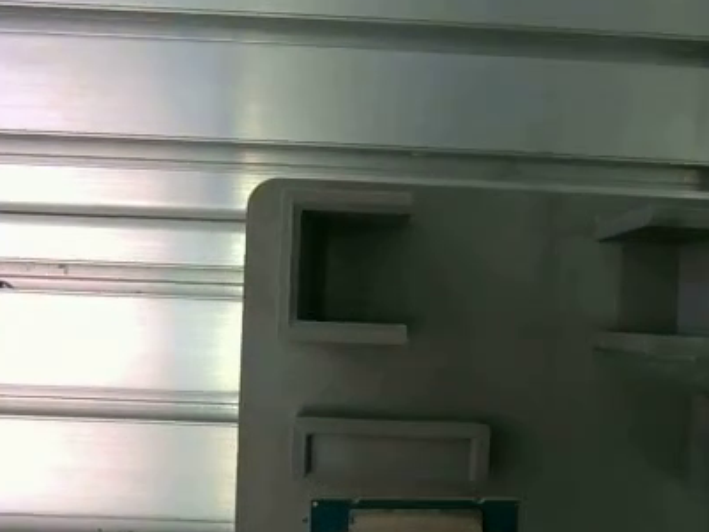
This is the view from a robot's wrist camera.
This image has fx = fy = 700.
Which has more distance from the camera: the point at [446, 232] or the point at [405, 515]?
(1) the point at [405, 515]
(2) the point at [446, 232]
(2)
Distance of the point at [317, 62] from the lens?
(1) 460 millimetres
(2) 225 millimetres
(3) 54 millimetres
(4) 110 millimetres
(2)
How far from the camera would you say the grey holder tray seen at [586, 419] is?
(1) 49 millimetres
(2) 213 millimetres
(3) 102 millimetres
(2)
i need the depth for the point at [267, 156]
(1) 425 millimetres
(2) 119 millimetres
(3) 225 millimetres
(3)
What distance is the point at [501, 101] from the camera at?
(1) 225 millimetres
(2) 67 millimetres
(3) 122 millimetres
(1)
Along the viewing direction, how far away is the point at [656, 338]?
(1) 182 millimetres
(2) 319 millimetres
(1)
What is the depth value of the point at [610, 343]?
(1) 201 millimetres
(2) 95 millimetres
(1)
